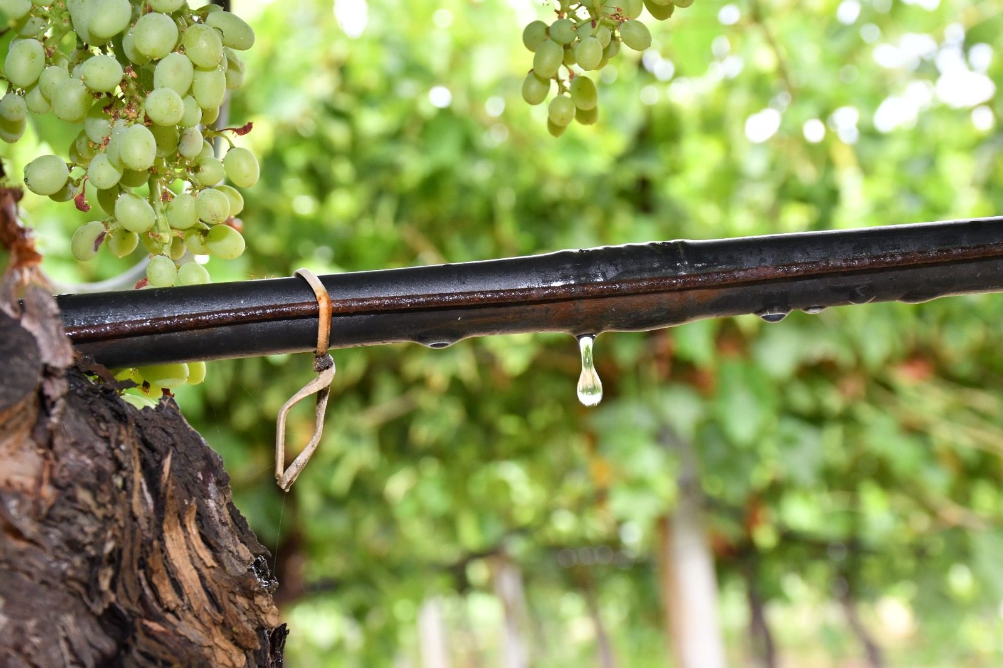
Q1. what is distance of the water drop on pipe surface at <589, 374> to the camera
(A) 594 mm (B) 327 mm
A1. (B) 327 mm

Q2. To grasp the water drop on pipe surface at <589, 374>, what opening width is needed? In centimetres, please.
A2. 0.5 cm

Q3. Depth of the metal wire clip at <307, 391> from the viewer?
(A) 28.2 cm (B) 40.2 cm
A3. (A) 28.2 cm

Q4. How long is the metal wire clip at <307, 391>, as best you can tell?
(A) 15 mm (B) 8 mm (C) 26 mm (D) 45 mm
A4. (D) 45 mm

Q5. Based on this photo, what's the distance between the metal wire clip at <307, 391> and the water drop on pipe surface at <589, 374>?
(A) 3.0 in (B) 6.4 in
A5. (A) 3.0 in

